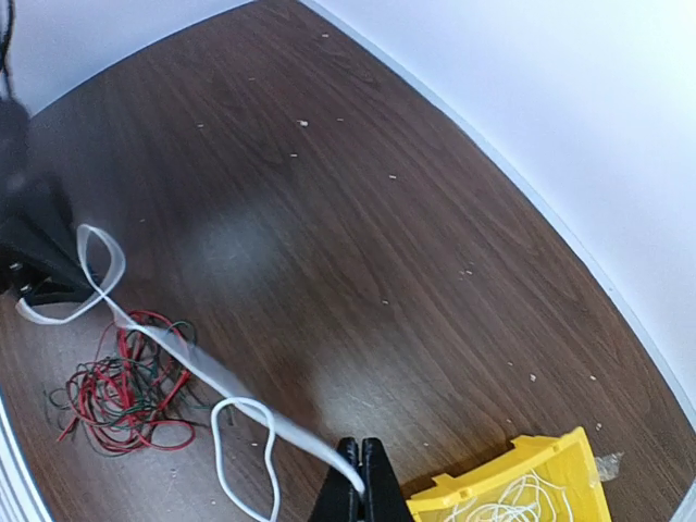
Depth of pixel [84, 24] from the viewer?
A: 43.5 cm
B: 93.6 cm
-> A
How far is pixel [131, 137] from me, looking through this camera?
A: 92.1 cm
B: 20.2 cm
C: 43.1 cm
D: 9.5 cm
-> C
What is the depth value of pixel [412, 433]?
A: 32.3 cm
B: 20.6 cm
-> A
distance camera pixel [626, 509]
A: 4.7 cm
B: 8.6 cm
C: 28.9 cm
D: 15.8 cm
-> C
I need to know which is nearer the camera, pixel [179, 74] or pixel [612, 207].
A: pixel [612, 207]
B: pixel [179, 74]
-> A
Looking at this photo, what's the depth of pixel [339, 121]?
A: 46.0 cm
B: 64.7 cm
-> A
